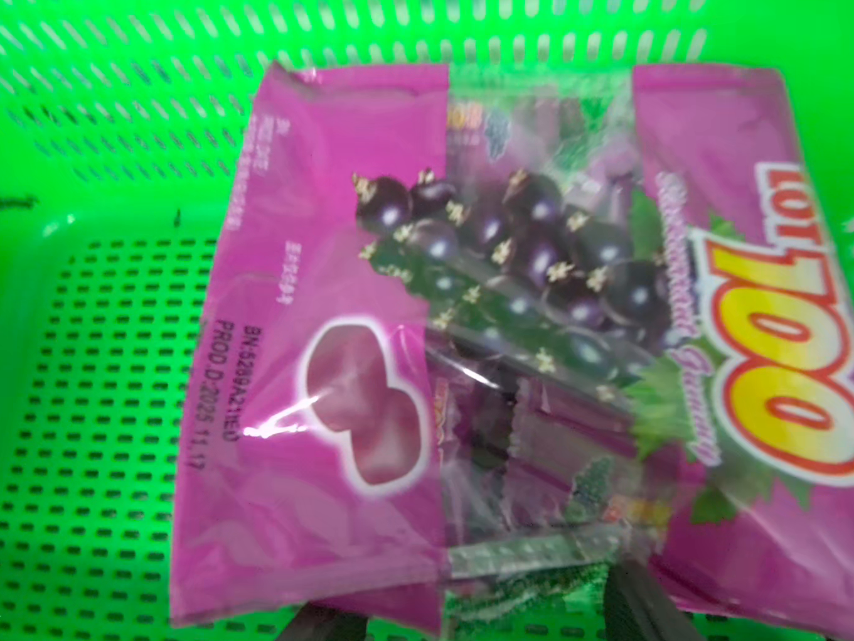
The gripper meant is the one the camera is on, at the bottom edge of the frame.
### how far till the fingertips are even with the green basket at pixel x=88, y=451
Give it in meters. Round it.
Estimated 0.08 m.

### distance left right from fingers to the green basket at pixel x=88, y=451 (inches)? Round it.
About 7 in to the left, I think.

